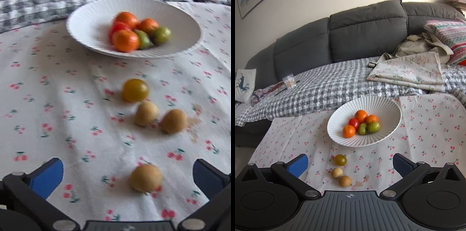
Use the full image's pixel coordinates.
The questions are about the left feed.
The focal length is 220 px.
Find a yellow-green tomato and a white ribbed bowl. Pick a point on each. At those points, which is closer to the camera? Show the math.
Yellow-green tomato: pixel (135, 90), depth ≈ 25.6 cm
White ribbed bowl: pixel (84, 29), depth ≈ 32.9 cm
Compare the depths: 25.6 < 32.9
Closer to the camera: yellow-green tomato
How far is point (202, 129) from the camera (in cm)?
24.6
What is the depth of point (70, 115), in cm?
24.3
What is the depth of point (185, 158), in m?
0.218
